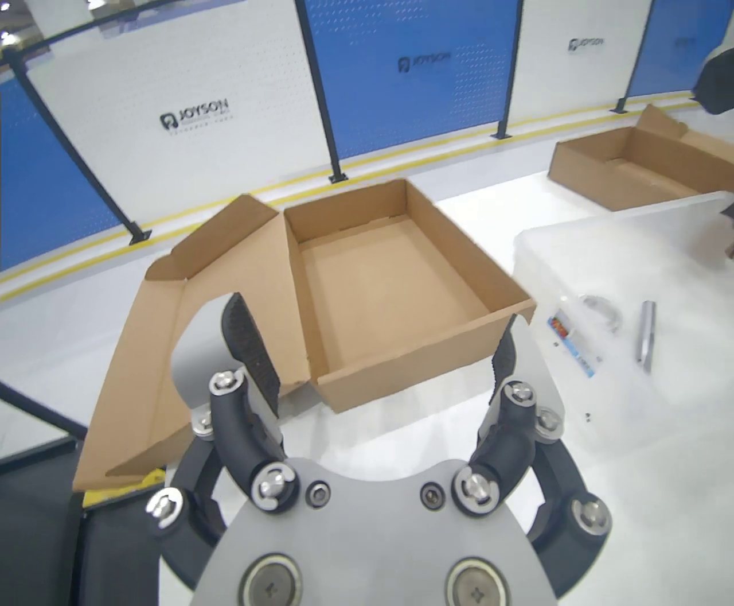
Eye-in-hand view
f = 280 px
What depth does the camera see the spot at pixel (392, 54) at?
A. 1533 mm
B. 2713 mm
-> A
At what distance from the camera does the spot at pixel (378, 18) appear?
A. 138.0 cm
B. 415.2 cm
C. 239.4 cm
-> A
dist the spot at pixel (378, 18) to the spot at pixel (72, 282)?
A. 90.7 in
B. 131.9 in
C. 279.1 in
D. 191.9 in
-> A
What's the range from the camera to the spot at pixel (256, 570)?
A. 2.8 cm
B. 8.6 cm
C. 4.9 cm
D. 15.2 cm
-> C
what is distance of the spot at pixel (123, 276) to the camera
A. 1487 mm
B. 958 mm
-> A
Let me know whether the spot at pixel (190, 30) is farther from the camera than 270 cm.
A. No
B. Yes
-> A
